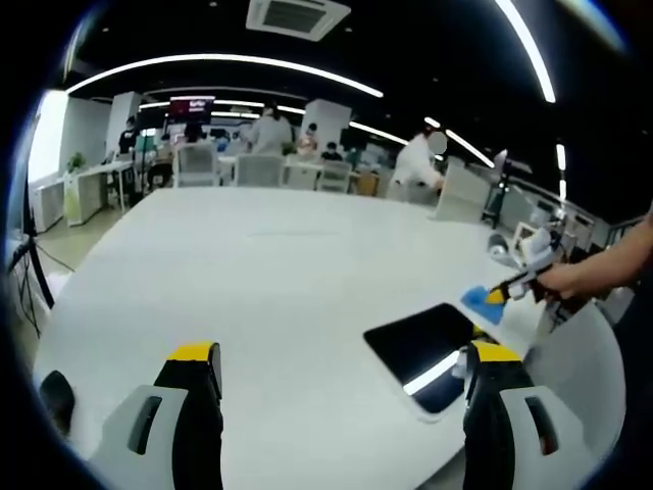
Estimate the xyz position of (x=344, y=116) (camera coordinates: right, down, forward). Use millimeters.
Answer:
(158, -3113, 4479)

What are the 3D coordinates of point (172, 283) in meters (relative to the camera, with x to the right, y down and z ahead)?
(-0.283, 0.061, 0.288)

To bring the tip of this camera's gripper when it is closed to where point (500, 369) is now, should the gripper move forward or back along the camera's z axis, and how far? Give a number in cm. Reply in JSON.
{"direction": "back", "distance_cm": 6.0}

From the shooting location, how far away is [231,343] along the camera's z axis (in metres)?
0.227

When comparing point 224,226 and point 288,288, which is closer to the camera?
point 288,288

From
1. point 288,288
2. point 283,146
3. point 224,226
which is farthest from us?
point 283,146

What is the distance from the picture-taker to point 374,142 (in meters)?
4.874

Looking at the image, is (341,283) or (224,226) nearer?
(341,283)

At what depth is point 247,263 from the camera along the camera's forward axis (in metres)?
0.402

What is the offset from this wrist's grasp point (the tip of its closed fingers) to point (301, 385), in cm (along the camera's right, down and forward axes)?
(-3.7, 10.0, 7.6)

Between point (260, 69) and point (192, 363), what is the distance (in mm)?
5472

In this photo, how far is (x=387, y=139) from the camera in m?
4.929

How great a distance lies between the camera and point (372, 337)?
0.286 m

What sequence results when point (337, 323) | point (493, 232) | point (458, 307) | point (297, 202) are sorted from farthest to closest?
point (493, 232) → point (297, 202) → point (458, 307) → point (337, 323)

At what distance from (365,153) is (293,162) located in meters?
2.386

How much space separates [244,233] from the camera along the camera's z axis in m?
0.527

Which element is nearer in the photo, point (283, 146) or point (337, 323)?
point (337, 323)

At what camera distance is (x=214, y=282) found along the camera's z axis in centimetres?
32.6

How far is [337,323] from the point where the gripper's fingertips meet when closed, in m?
0.192

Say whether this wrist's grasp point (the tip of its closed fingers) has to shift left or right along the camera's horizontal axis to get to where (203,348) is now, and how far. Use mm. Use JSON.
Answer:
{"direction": "left", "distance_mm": 65}

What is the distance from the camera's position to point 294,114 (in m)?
4.462

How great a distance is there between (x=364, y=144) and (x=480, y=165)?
10.418 ft

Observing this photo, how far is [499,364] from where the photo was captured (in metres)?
0.067

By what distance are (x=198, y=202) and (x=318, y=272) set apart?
0.604 m

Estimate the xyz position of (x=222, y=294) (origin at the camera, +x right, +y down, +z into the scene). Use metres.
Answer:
(-0.182, 0.074, 0.304)

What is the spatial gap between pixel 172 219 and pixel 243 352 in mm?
528

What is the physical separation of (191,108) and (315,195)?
94.58 inches
